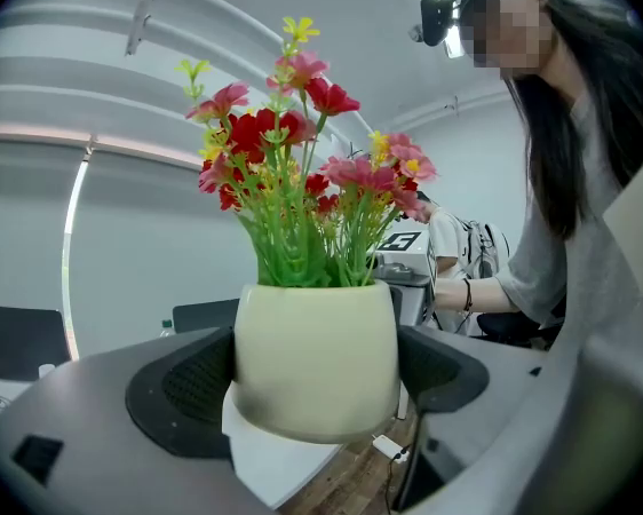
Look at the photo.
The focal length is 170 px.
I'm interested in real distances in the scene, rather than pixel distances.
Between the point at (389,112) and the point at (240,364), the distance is 2.450 meters.
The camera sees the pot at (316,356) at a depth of 0.061 meters.
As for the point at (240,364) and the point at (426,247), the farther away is the point at (426,247).
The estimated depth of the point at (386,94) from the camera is 1.304 meters.
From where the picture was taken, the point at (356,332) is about 0.064 meters away.
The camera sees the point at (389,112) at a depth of 1.566 meters.
